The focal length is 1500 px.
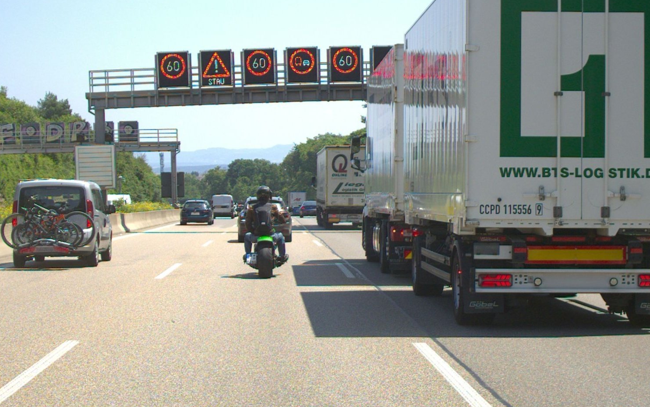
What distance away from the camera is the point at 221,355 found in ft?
44.6

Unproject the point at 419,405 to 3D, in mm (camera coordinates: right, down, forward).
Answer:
(661, 1407, 10541)

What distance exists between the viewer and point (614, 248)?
15944mm

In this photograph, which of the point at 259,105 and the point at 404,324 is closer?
the point at 404,324

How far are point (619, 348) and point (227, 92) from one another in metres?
53.1

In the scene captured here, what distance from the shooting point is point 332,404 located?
1067cm

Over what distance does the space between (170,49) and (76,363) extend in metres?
53.8

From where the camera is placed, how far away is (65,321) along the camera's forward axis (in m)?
17.2

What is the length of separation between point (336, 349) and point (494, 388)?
10.4 ft

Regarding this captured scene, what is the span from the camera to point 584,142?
15570 mm

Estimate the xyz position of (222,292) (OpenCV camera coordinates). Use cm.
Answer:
(-152, 131, 2226)

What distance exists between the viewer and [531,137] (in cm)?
1561

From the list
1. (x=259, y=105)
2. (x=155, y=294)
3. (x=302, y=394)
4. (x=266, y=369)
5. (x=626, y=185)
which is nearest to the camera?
(x=302, y=394)

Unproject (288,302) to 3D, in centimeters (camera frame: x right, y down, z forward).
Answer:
(-50, 133, 2028)

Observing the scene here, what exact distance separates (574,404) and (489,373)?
178 centimetres

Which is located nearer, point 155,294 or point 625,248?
point 625,248

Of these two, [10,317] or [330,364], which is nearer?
[330,364]

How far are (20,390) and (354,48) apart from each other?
56.0 meters

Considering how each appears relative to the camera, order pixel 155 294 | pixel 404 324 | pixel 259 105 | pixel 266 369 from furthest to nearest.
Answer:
pixel 259 105
pixel 155 294
pixel 404 324
pixel 266 369

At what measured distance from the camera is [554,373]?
41.1 ft

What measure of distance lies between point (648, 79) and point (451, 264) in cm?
613

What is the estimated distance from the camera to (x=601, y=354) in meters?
14.0

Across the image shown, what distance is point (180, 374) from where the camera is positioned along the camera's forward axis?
12290 mm
